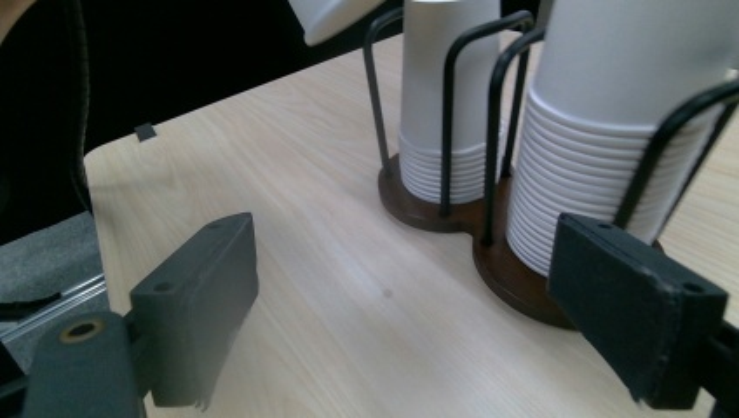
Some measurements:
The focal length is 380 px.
Query: In this picture, how far from the camera is the point at (x=361, y=377)?
A) 196 millimeters B) 109 millimeters
Result: A
Query: What's the camera depth reading for the point at (x=563, y=340)?
A) 196 millimeters B) 132 millimeters
Result: A
Query: How far does the point at (x=548, y=350) sit from the point at (x=373, y=359)?
A) 186 millimeters B) 90 millimeters
Result: B
